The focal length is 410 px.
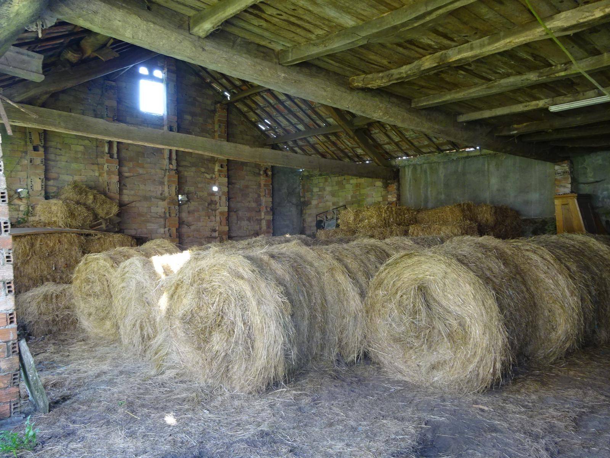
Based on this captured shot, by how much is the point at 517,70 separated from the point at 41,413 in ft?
17.8

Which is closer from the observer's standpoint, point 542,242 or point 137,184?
point 542,242

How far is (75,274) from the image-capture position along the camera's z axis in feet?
18.6

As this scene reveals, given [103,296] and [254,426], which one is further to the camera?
[103,296]

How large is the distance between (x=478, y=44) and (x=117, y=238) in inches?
283

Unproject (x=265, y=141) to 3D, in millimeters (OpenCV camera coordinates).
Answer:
(-1157, -2603, 12062)

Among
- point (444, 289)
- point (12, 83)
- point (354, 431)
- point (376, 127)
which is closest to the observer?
point (354, 431)

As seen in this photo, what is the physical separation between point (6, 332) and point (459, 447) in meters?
3.32

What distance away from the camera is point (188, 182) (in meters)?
10.4

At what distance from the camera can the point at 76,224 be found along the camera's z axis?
300 inches

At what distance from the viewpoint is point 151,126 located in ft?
32.4

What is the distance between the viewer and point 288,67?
4043mm

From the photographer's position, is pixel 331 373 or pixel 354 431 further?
pixel 331 373

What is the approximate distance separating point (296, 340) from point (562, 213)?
6395mm

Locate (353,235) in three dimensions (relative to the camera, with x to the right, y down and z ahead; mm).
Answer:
(1007, 131, 8508)

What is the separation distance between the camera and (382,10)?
319 centimetres

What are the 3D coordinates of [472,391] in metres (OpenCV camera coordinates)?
(1.38, 1.33, 3.36)

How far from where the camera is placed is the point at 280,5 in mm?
3217

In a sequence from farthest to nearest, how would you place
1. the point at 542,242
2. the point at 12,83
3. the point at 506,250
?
the point at 12,83 → the point at 542,242 → the point at 506,250

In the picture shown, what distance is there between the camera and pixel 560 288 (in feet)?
12.8

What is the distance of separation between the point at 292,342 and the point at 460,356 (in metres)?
1.42

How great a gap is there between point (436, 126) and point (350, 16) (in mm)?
2734

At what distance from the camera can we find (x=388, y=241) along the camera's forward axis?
530 centimetres
